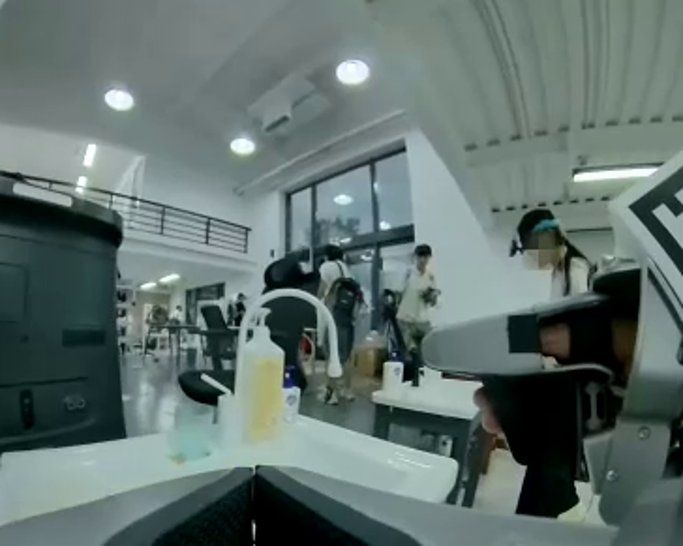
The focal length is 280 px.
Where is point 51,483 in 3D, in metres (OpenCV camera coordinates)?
(-0.407, 0.302, 0.196)

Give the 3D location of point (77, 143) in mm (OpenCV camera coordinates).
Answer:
(-4792, -2841, 3849)

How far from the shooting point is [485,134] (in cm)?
273.2

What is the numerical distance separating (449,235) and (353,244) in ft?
6.187

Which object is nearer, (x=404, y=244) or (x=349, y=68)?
(x=349, y=68)

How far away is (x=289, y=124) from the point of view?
5511 mm

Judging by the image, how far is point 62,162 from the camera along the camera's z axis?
3700 millimetres

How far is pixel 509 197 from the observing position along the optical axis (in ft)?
13.098

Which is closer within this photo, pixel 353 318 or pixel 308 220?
pixel 353 318

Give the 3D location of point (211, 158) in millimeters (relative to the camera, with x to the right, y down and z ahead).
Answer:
(-2847, -2770, 6004)

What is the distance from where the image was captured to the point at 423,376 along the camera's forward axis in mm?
1496

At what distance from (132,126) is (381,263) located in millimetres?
5567

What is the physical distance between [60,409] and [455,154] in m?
3.254

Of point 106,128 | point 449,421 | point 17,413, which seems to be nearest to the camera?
point 17,413

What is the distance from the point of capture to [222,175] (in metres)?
6.659

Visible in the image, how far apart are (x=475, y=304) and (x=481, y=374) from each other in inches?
183.87

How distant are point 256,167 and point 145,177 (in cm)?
264.9

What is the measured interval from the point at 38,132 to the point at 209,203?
4023 millimetres

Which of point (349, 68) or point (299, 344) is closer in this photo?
point (299, 344)

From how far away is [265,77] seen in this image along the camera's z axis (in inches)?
175.65

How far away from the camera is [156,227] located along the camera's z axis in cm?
520.2

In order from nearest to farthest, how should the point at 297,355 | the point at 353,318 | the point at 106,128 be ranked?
the point at 297,355, the point at 353,318, the point at 106,128

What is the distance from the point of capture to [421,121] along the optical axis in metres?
2.268
